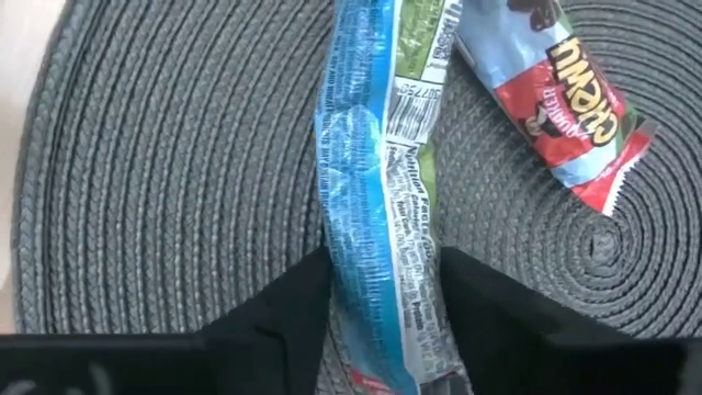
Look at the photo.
The up/down offset of the blue-and-green wrapper seen at (380, 165) from the tool axis, in the gripper's frame, is 3 cm up.
Seen from the camera, the blue-and-green wrapper seen at (380, 165) lies at a depth of 9 cm.
